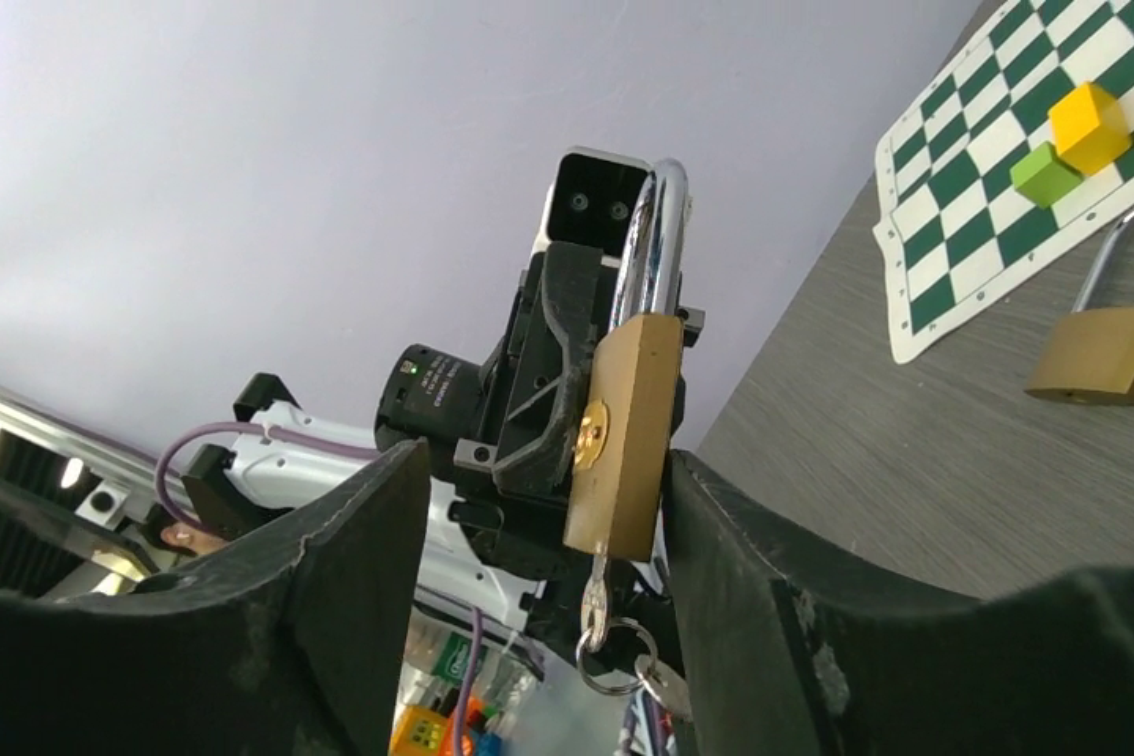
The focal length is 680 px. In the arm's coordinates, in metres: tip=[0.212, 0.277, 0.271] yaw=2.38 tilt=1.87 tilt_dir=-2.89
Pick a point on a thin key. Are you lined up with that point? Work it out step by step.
Thin key: pixel (591, 618)
Going straight down, the gripper lands at: (584, 483)
Gap right in the picture: about -0.031 m
Gap up in the picture: about 0.005 m (measured in the arm's xy plane; from this camera angle, the point appears below the landing spot)
Picture right, in the arm's axes = (cos(yaw), sin(yaw)) = (cos(2.38), sin(2.38)) = (-0.724, 0.690)
Picture up, in the arm's axes = (-sin(yaw), cos(yaw)) = (-0.690, -0.724)
Move = gap right * picture right + gap up * picture up = -0.031 * (-0.724, 0.690) + 0.005 * (-0.690, -0.724) = (0.019, -0.025) m
Target = tip + move = (0.212, 0.277) + (0.019, -0.025) = (0.231, 0.252) m
Distance to move = sqrt(0.019^2 + (-0.025)^2) = 0.031 m
Lined up (within 0.02 m)? 0.031 >= 0.02, so no
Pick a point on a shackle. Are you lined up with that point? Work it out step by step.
Shackle: pixel (652, 248)
Going straight down, the gripper lands at: (584, 483)
Gap right in the picture: about 0.051 m
Gap up in the picture: about 0.012 m
Picture right, in the arm's axes = (cos(yaw), sin(yaw)) = (cos(2.38), sin(2.38)) = (-0.724, 0.690)
Picture up, in the arm's axes = (-sin(yaw), cos(yaw)) = (-0.690, -0.724)
Move = gap right * picture right + gap up * picture up = 0.051 * (-0.724, 0.690) + 0.012 * (-0.690, -0.724) = (-0.045, 0.027) m
Target = tip + move = (0.212, 0.277) + (-0.045, 0.027) = (0.167, 0.304) m
Distance to move = sqrt((-0.045)^2 + 0.027^2) = 0.052 m
Lined up (within 0.02 m)? 0.052 >= 0.02, so no
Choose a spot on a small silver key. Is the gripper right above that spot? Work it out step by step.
Small silver key: pixel (667, 685)
Going straight down, the gripper lands at: (584, 483)
Gap right in the picture: about -0.169 m (measured in the arm's xy plane; from this camera angle, the point appears right of the landing spot)
Gap up in the picture: about 0.227 m (measured in the arm's xy plane; from this camera angle, the point appears below the landing spot)
Picture right, in the arm's axes = (cos(yaw), sin(yaw)) = (cos(2.38), sin(2.38)) = (-0.724, 0.690)
Picture up, in the arm's axes = (-sin(yaw), cos(yaw)) = (-0.690, -0.724)
Move = gap right * picture right + gap up * picture up = -0.169 * (-0.724, 0.690) + 0.227 * (-0.690, -0.724) = (-0.034, -0.281) m
Target = tip + move = (0.212, 0.277) + (-0.034, -0.281) = (0.178, -0.004) m
Distance to move = sqrt((-0.034)^2 + (-0.281)^2) = 0.283 m
Lined up (within 0.02 m)? 0.283 >= 0.02, so no
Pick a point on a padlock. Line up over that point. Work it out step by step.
Padlock: pixel (1106, 345)
Going straight down, the gripper lands at: (584, 483)
Gap right in the picture: about 0.127 m
Gap up in the picture: about 0.175 m
Picture right, in the arm's axes = (cos(yaw), sin(yaw)) = (cos(2.38), sin(2.38)) = (-0.724, 0.690)
Picture up, in the arm's axes = (-sin(yaw), cos(yaw)) = (-0.690, -0.724)
Move = gap right * picture right + gap up * picture up = 0.127 * (-0.724, 0.690) + 0.175 * (-0.690, -0.724) = (-0.213, -0.039) m
Target = tip + move = (0.212, 0.277) + (-0.213, -0.039) = (-0.001, 0.238) m
Distance to move = sqrt((-0.213)^2 + (-0.039)^2) = 0.217 m
Lined up before the move (within 0.02 m)? 0.217 >= 0.02, so no
